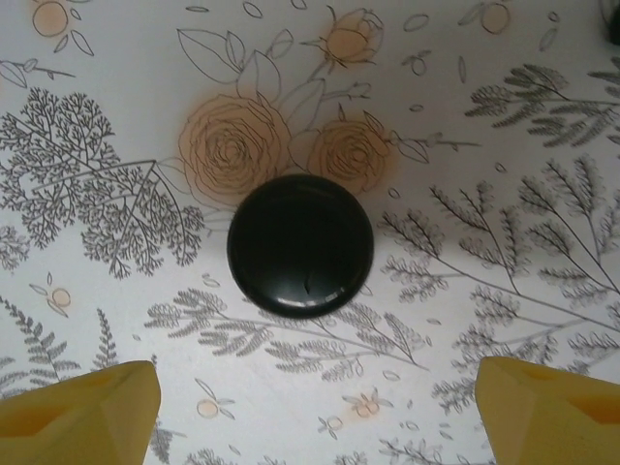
Where does the lid at (300, 234) sit laterally compared with the fingertips in centimetres? 0.5 centimetres left
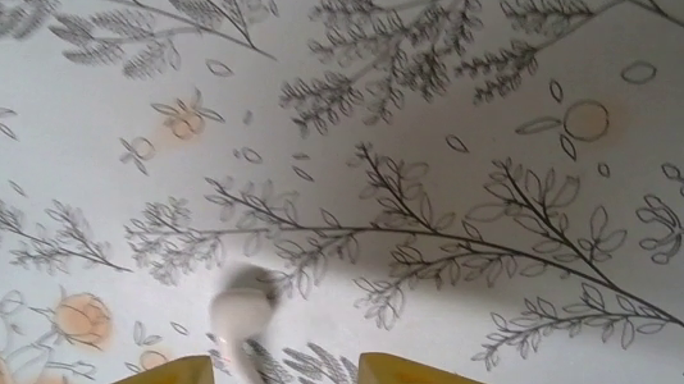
Where does the white earbud sit laterally compared with the fingertips in centimetres? 1.2 centimetres left
